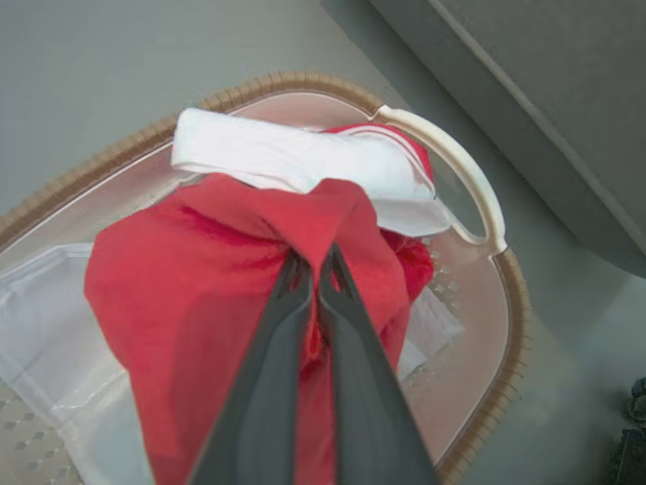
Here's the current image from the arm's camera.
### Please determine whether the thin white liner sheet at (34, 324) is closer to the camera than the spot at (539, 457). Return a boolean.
true

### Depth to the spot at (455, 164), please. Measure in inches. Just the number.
7.7

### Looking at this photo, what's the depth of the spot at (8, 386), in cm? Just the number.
16.3

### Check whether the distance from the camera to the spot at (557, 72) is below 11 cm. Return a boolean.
false

